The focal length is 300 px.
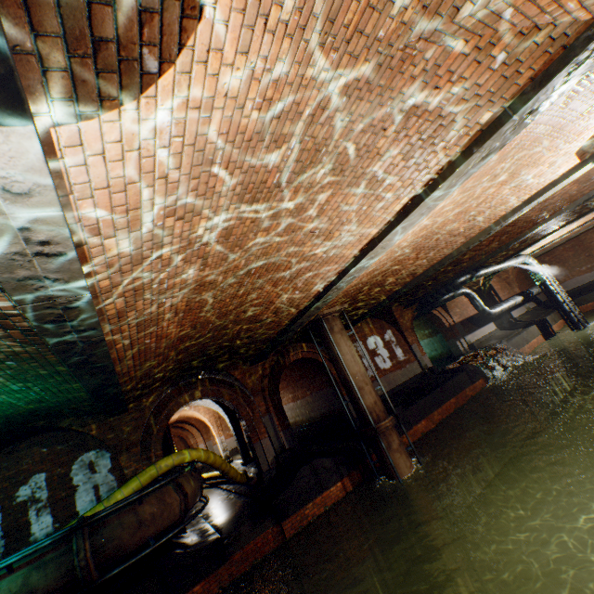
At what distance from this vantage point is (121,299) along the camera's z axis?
382 cm

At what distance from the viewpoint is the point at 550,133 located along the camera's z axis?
17.8 feet

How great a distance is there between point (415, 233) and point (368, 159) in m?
4.08

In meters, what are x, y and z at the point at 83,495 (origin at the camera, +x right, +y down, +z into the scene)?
(-6.72, 6.22, 9.33)

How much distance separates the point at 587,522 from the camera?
10.1m

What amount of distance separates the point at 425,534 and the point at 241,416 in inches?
290

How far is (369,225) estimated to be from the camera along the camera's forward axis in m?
5.09

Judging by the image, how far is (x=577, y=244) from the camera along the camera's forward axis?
2548 cm

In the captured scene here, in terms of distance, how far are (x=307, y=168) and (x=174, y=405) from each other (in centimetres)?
1095

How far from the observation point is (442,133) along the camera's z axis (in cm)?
362

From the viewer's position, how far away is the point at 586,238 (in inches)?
983

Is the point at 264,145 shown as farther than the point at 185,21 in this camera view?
Yes

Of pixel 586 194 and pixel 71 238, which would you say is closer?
pixel 71 238

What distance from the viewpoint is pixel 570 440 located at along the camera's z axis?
1456 centimetres

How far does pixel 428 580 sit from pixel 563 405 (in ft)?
46.1

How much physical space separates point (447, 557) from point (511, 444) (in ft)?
27.6

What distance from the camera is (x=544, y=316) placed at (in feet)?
72.6

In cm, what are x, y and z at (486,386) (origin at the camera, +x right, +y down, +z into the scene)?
(998, 471, 1562)

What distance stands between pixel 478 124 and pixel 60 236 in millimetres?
4536

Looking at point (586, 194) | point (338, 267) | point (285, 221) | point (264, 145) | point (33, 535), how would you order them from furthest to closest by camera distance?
point (586, 194) > point (33, 535) > point (338, 267) > point (285, 221) > point (264, 145)

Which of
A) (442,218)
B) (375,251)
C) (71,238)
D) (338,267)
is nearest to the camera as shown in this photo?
(71,238)

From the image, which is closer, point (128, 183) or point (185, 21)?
point (185, 21)

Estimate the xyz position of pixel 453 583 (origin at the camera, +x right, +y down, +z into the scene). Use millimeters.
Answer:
(4558, 8345, 8656)
